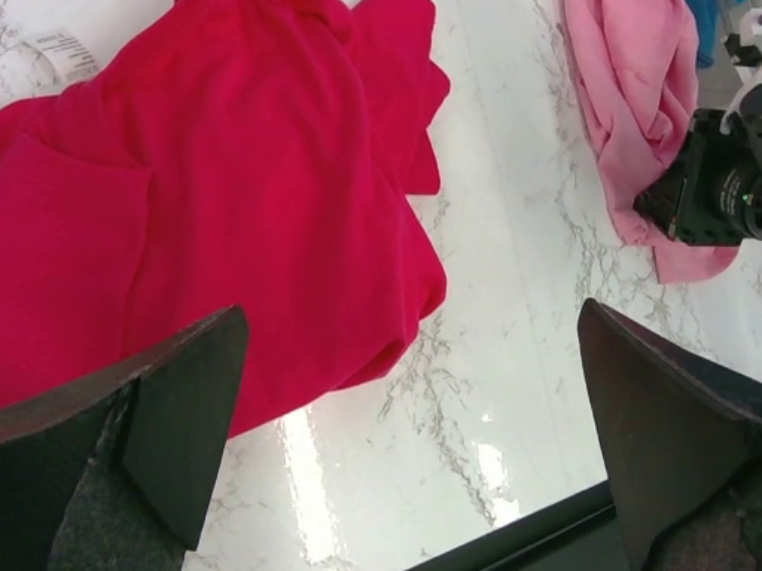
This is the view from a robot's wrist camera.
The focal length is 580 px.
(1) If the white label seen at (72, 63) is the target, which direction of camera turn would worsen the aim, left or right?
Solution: Right
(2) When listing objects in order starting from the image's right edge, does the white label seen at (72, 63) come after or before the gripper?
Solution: After
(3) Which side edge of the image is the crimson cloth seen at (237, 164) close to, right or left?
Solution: Left
